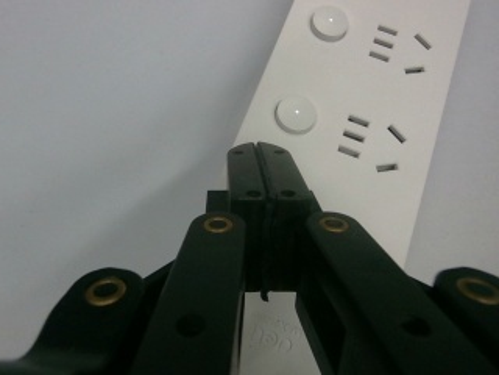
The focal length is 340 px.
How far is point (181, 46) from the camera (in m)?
0.169
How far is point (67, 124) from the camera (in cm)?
15.7
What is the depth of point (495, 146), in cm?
15.6
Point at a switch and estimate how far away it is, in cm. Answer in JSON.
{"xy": [295, 114], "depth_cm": 12.6}
